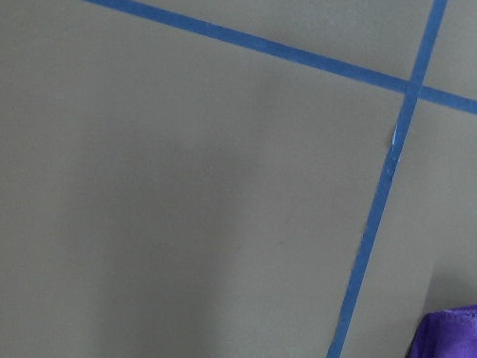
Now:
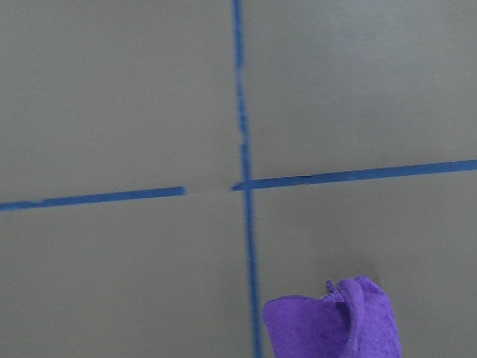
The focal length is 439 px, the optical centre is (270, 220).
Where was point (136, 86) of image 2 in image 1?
out of view
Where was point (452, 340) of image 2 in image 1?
[109, 232]
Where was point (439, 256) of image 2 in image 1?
[128, 127]
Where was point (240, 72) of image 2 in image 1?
out of view
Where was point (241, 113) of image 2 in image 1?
out of view
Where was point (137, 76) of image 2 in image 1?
out of view
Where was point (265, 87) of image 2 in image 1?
out of view
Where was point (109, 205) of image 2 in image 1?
out of view
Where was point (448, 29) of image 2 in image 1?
out of view
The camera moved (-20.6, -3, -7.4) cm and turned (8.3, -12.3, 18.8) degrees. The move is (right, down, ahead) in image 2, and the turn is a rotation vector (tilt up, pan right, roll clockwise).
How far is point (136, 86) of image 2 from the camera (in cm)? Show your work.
In image 1: out of view, so can't triangulate
Estimated depth ≈ 50.4 cm
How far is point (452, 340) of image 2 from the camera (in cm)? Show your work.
In image 1: (109, 232)
Lens distortion: small
Without the rotation = (109, 232) rotated by (-8.3, 12.3, -18.8) degrees = (228, 328)
Disparity in x = 228 − 452 = -224 px
Pixels from centre = 228 − 270 = -42 px
Depth = (focal length × move right − pixels from centre × move ahead) ÷ disparity = (439 × (-20.6) − (-42) × (-7.4)) ÷ (-224) = (-9043.4 − 310.8) ÷ (-224) = -9354.2 ÷ (-224) = 41.8 cm
